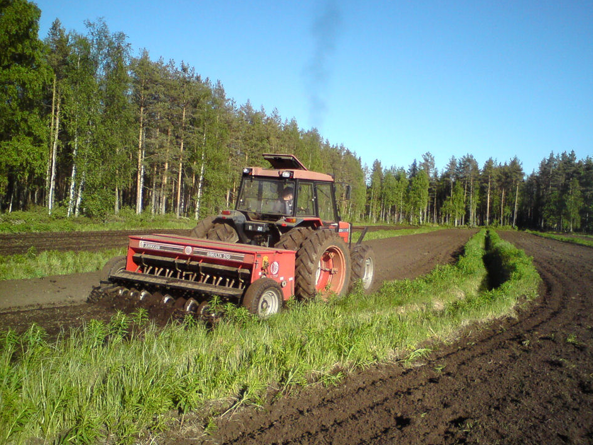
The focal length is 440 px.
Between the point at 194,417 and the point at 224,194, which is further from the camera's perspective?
the point at 224,194

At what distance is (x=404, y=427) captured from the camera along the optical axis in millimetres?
3540

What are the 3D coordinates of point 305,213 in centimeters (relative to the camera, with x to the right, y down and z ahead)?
(18, -16, 827)

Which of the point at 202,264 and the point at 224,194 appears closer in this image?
the point at 202,264

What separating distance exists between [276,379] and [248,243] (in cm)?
401

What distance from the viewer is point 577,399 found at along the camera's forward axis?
14.0 ft

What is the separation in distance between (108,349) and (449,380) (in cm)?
360

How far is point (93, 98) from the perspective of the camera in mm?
26979

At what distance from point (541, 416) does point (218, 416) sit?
286 cm

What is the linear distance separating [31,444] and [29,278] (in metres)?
7.74

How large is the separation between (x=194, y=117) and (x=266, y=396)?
34.7 m

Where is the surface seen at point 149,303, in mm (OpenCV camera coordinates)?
(-2275, 1250, 6761)

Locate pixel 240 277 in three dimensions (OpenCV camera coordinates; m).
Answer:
(-0.83, 0.82, 6.50)

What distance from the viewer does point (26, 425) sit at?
317 centimetres

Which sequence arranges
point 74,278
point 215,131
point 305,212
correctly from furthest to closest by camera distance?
point 215,131 > point 74,278 > point 305,212

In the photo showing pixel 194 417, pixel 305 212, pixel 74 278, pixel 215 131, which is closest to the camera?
pixel 194 417

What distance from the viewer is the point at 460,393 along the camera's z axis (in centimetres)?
428

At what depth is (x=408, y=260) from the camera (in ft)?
59.3

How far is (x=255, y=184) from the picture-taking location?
8.57 m

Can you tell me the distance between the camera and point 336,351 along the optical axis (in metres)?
5.11

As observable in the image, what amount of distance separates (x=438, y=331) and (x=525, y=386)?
6.71 feet

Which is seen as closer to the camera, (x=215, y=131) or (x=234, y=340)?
(x=234, y=340)

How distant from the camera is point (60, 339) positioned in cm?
537
